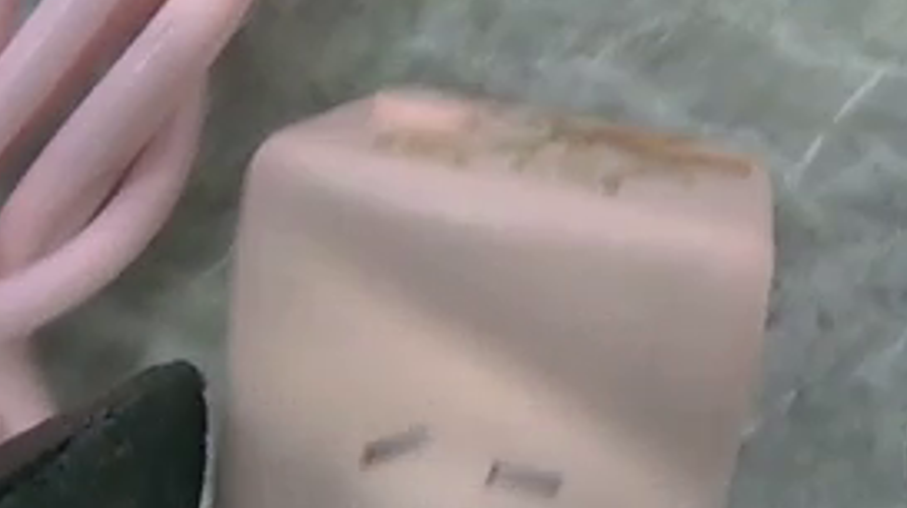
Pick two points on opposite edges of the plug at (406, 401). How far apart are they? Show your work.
True size: about 5.1 cm
Opposite edges: (229, 370), (733, 459)
Size in the image = sqrt((733 - 229)^2 + (459 - 370)^2) = 512 px
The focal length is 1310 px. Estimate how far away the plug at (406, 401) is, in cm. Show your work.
Depth = focal length * true size / size in the image = 1310 * 5.1 / 512 = 13.0 cm
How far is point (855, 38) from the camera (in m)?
0.18
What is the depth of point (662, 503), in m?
0.13
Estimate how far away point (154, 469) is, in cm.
13.5
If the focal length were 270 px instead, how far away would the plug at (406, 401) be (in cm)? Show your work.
Depth = focal length * true size / size in the image = 270 * 5.1 / 512 = 2.7 cm
